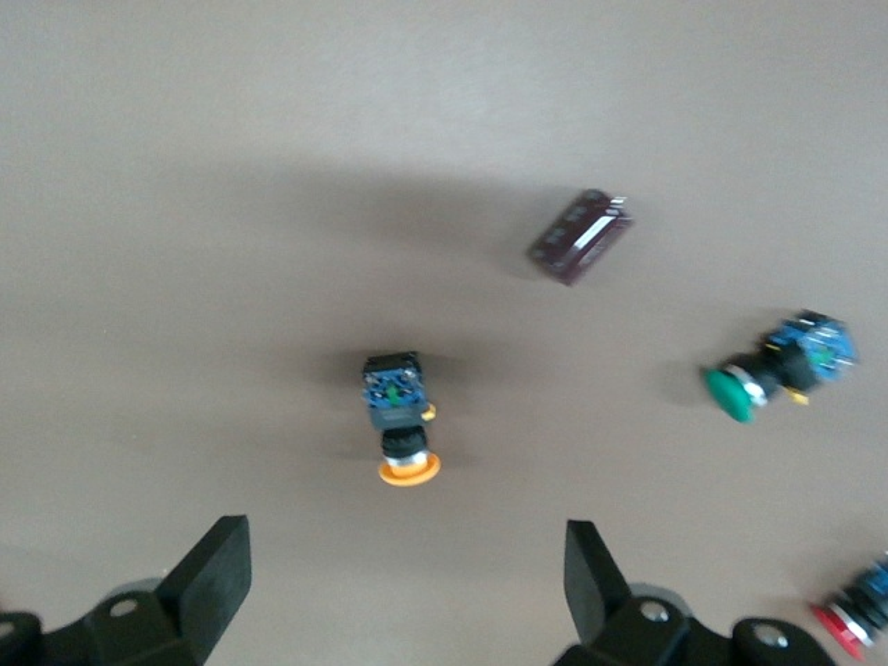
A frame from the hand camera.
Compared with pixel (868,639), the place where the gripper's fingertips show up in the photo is higher.
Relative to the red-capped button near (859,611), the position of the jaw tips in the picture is higher.
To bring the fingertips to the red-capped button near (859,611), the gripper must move 31.8 centimetres right, 17.1 centimetres down and 21.0 centimetres forward.
